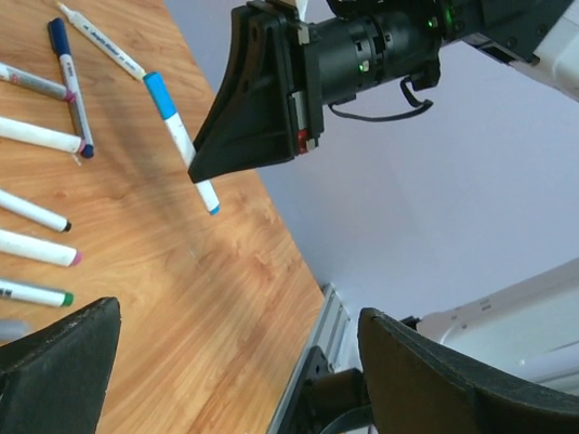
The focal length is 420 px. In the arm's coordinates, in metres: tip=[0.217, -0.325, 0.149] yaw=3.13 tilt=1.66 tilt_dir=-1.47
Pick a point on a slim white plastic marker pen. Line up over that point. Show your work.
Slim white plastic marker pen: pixel (154, 81)
Where the gripper would land: (12, 423)
Gap right in the picture ~ -0.048 m (as if seen from straight overhead; perspective puts the point's pixel right of the landing spot)
Gap up in the picture ~ 0.188 m
Picture right, in the arm's axes = (cos(yaw), sin(yaw)) = (cos(3.13), sin(3.13)) = (-1.000, 0.012)
Picture up, in the arm's axes = (-sin(yaw), cos(yaw)) = (-0.012, -1.000)
Move = gap right * picture right + gap up * picture up = -0.048 * (-1.000, 0.012) + 0.188 * (-0.012, -1.000) = (0.046, -0.189) m
New position = tip + move = (0.217, -0.325) + (0.046, -0.189) = (0.263, -0.514) m
Distance to move = sqrt(0.046**2 + (-0.189)**2) = 0.195 m
Lined up to begin with (within 0.02 m)? 0.195 >= 0.02, so no
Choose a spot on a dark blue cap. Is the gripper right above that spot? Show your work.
Dark blue cap: pixel (55, 27)
Where the gripper would land: (12, 423)
Gap right in the picture ~ -0.118 m (as if seen from straight overhead; perspective puts the point's pixel right of the landing spot)
Gap up in the picture ~ 0.302 m
Picture right, in the arm's axes = (cos(yaw), sin(yaw)) = (cos(3.13), sin(3.13)) = (-1.000, 0.012)
Picture up, in the arm's axes = (-sin(yaw), cos(yaw)) = (-0.012, -1.000)
Move = gap right * picture right + gap up * picture up = -0.118 * (-1.000, 0.012) + 0.302 * (-0.012, -1.000) = (0.114, -0.303) m
New position = tip + move = (0.217, -0.325) + (0.114, -0.303) = (0.331, -0.628) m
Distance to move = sqrt(0.114**2 + (-0.303)**2) = 0.324 m
Lined up (within 0.02 m)? 0.324 >= 0.02, so no
